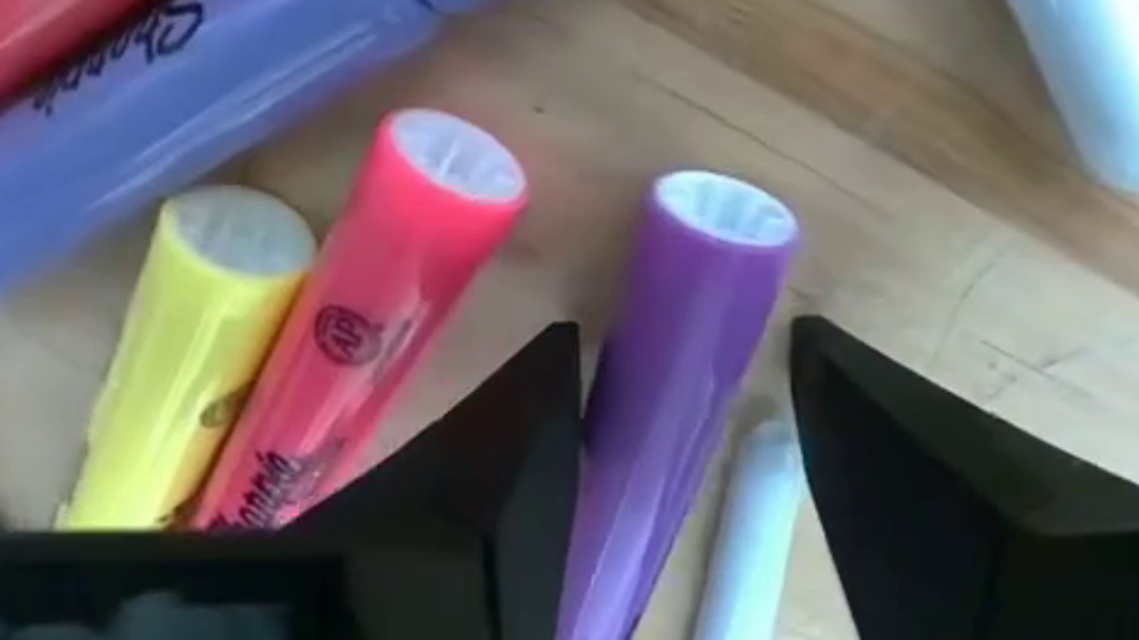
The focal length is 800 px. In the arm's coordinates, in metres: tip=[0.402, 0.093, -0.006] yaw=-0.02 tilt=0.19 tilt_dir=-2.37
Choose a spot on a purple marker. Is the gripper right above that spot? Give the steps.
Purple marker: at (668, 380)
Where the gripper would land: (701, 363)
Offset right in the image ≈ -0.003 m
Offset up in the image ≈ 0.010 m (as if seen from straight overhead; perspective puts the point's pixel below the landing spot)
Image right, in the arm's axes = (cos(yaw), sin(yaw)) = (cos(-0.02), sin(-0.02)) = (1.000, -0.020)
Image up, in the arm's axes = (-sin(yaw), cos(yaw)) = (0.020, 1.000)
Move = offset right × image right + offset up × image up = -0.003 × (1.000, -0.020) + 0.010 × (0.020, 1.000) = (-0.003, 0.010) m
Target = tip + move = (0.402, 0.093) + (-0.003, 0.010) = (0.399, 0.103) m
Distance to move = √((-0.003)² + 0.010²) = 0.010 m
Lined up (within 0.02 m)? 0.010 < 0.02, so yes
